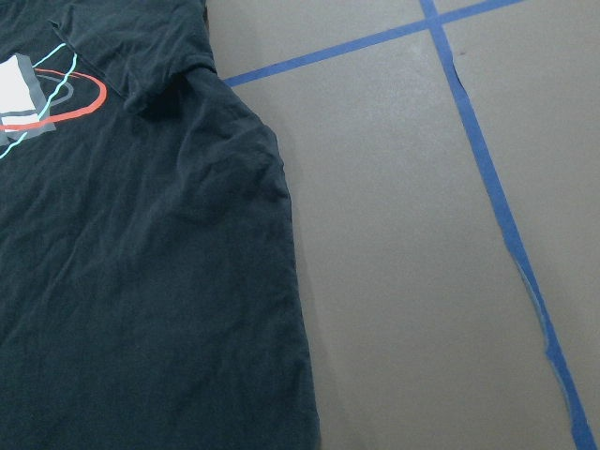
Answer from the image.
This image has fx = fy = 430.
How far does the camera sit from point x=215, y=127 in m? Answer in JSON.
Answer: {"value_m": 0.334}
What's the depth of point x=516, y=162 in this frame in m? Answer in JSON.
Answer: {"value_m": 0.288}
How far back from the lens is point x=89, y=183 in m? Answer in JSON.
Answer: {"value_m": 0.362}
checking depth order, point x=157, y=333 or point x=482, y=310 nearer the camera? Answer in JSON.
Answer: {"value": "point x=482, y=310"}
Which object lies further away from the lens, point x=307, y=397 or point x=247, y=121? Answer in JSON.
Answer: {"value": "point x=247, y=121"}
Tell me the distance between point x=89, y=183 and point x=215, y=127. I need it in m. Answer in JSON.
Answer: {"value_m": 0.121}
